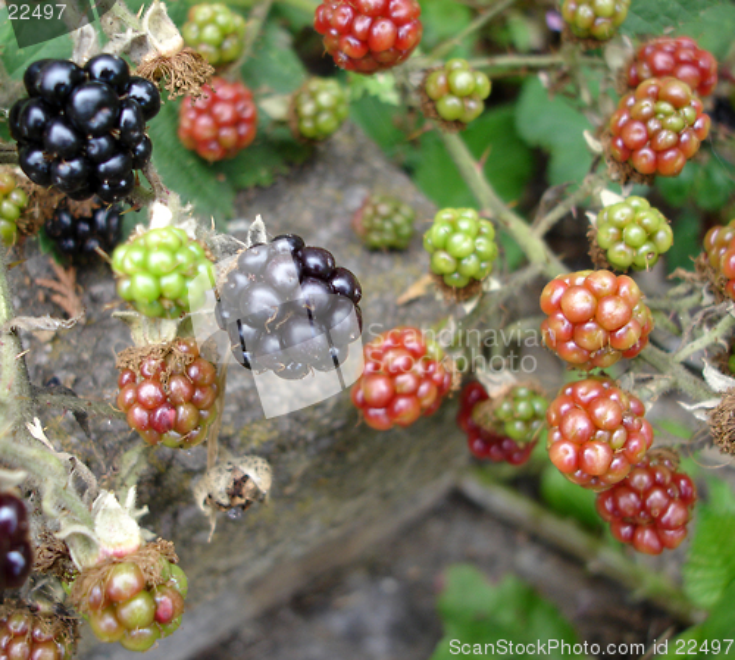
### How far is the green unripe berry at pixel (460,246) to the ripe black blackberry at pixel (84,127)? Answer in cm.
~5.6 cm

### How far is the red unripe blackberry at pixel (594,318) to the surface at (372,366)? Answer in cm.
~3.3 cm

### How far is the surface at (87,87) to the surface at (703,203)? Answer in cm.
~13.0 cm

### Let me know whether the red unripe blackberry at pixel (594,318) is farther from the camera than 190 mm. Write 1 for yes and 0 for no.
0

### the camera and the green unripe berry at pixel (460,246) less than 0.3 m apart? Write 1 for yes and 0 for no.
1

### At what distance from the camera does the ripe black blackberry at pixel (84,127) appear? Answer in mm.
~104 mm

